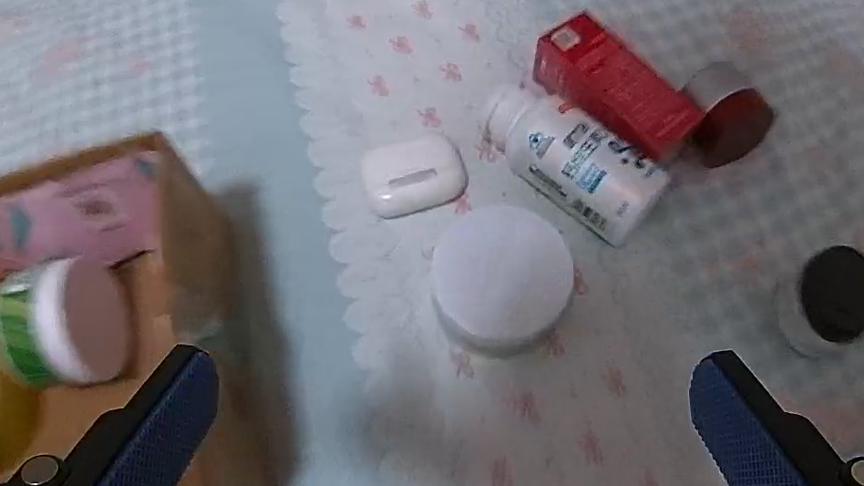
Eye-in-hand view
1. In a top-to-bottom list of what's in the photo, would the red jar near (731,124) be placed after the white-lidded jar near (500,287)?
No
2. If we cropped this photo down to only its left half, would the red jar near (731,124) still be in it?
No
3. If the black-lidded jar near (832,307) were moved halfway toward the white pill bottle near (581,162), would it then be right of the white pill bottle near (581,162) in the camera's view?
Yes
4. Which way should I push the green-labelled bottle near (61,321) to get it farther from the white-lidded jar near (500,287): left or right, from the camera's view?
Left
